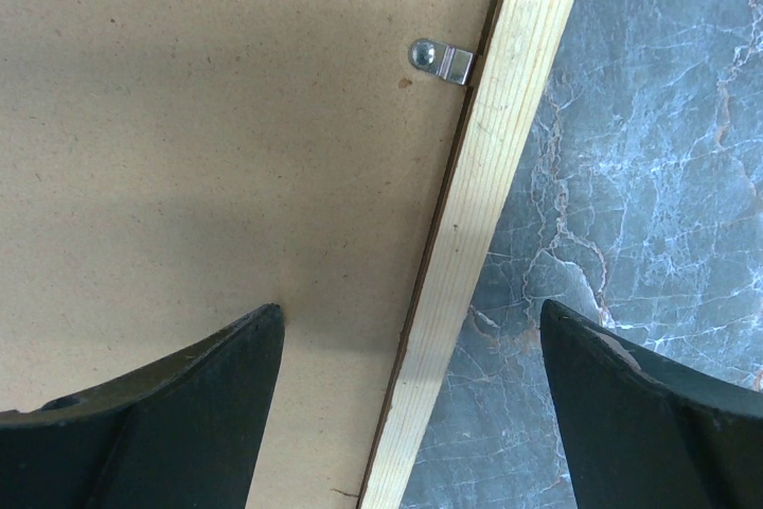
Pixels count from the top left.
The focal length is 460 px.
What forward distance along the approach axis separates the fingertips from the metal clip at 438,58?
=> 2.8 cm.
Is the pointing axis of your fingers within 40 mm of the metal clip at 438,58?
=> No.
